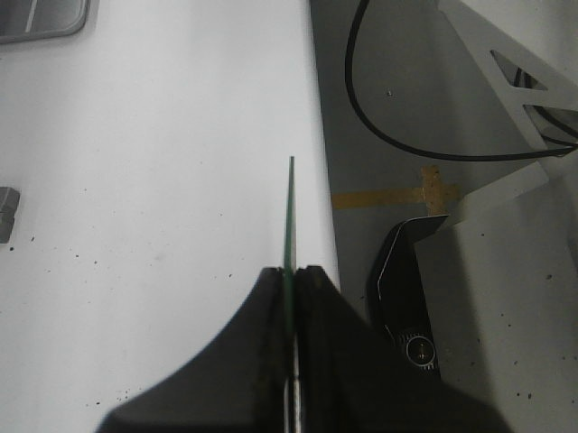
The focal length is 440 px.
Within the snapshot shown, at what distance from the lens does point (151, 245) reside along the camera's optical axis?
290 millimetres

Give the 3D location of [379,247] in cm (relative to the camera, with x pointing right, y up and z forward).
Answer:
(20.6, -11.7, 101.6)

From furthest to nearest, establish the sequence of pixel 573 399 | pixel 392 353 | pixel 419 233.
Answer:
pixel 419 233, pixel 573 399, pixel 392 353

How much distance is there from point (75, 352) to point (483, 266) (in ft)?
1.695

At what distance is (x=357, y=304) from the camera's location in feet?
3.217

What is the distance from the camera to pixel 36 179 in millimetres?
320

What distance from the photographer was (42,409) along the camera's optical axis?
25.8cm

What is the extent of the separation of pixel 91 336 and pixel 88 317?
12 mm

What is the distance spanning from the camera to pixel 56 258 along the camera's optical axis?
0.964 ft

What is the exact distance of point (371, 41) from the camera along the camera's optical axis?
4.043ft

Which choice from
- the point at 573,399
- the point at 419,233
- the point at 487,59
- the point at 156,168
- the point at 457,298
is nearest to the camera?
the point at 156,168

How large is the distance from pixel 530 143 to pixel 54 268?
43.0cm

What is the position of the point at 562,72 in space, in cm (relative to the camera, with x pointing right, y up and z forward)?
(21.2, 9.6, 34.7)

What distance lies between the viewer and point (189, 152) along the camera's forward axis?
0.314 m

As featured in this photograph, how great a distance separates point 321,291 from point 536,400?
0.528 meters

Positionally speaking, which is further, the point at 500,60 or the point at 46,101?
the point at 500,60

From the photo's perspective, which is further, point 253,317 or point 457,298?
point 457,298

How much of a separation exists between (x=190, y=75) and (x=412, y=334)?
25.73 inches

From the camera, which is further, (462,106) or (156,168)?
(462,106)

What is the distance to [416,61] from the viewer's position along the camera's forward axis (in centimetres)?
118.5

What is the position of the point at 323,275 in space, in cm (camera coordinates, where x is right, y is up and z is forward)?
(0.9, -2.1, 11.5)

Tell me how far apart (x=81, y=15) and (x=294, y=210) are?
0.824 ft

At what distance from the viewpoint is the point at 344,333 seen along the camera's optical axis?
0.278 feet
